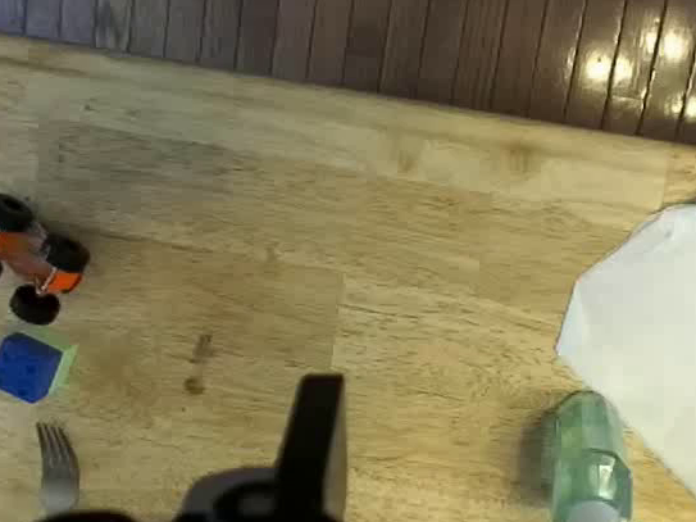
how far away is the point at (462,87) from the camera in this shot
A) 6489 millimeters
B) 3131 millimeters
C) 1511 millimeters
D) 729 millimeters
C)
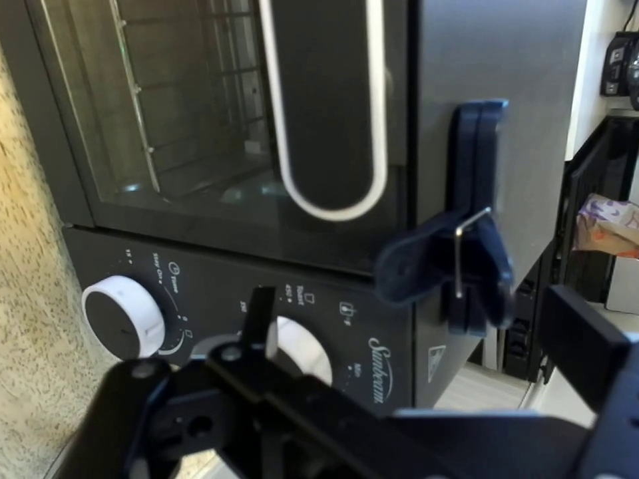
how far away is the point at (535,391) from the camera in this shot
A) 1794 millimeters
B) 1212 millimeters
A)
